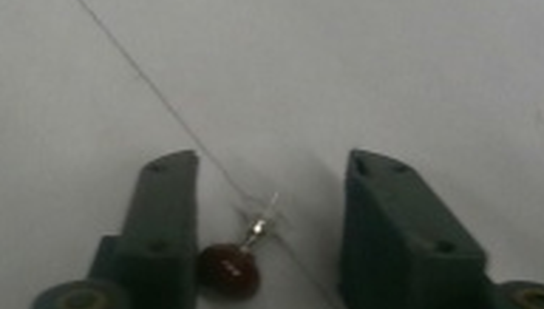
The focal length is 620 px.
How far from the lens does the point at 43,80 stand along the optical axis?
0.116 meters

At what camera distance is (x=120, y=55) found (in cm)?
11.9

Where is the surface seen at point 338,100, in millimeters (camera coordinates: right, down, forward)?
(12, -10, 120)

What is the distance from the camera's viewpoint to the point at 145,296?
7.0 cm

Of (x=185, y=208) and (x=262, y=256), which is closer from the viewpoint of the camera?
(x=185, y=208)

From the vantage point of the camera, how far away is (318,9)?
12.5cm

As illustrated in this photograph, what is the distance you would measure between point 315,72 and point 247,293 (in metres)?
0.044

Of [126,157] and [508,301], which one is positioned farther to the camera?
[126,157]

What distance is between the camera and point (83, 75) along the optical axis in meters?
0.117

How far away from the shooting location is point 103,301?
0.217ft

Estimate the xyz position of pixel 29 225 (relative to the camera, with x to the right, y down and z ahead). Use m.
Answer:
(-0.044, 0.013, 0.109)

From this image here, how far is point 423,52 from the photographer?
0.407 ft

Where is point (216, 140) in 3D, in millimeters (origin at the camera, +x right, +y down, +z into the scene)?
(-11, -3, 116)

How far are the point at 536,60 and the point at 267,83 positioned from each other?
0.053 meters

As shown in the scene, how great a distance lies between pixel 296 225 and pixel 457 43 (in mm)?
49

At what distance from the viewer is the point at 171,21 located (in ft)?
0.398

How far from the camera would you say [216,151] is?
0.115 meters

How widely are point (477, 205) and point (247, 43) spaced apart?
0.053m

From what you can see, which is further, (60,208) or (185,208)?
(60,208)

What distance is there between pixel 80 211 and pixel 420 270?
65 mm

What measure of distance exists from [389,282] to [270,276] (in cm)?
3.7
